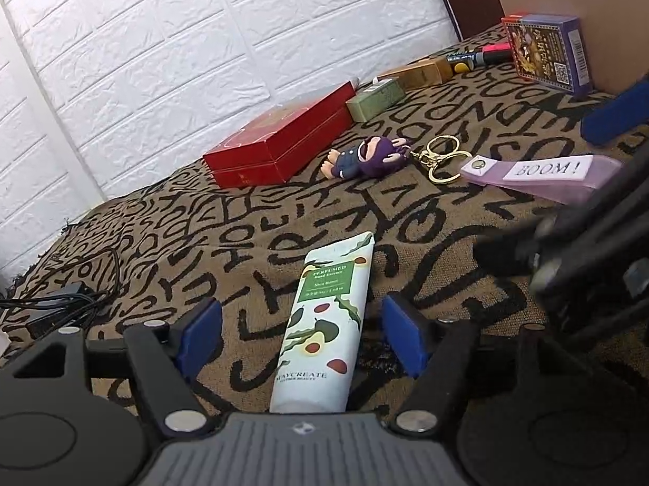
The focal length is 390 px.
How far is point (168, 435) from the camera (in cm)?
5.7
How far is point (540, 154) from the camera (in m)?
0.19
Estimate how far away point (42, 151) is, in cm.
45.7
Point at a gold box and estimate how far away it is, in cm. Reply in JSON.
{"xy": [418, 73], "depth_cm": 36.3}
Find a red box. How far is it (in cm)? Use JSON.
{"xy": [282, 141], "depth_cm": 30.2}
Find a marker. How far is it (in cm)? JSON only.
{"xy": [481, 57], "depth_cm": 34.4}
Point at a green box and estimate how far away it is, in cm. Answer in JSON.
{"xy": [373, 97], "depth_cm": 35.0}
